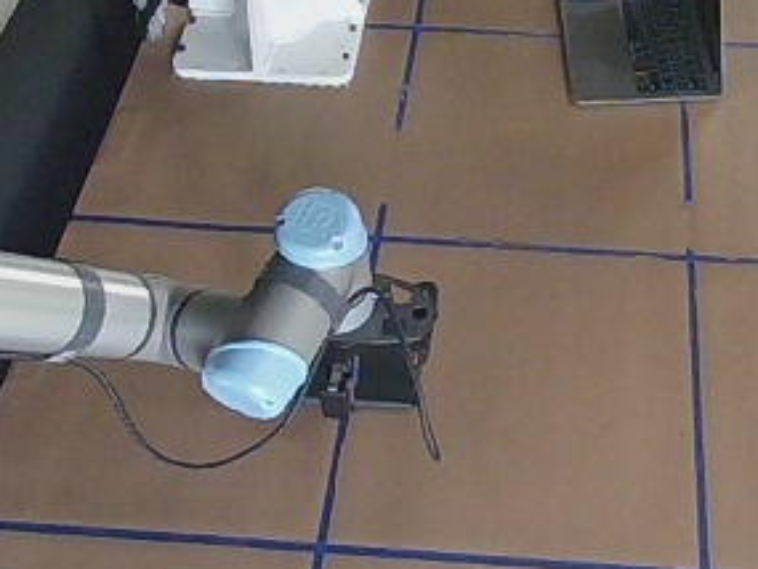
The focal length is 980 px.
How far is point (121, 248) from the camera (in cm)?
124.2
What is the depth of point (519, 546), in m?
1.025
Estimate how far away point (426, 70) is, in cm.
142.8
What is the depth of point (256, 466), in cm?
107.1
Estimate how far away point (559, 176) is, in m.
1.312
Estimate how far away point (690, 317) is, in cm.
118.8
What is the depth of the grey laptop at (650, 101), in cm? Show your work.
Real size ≈ 20.5 cm
Endpoints: (578, 105), (722, 97)
Size in the image = √((722 − 578)² + (105 − 97)²) = 144 px
Depth = focal length × real size / size in the image = 980 × 20.5 / 144 = 139.5 cm
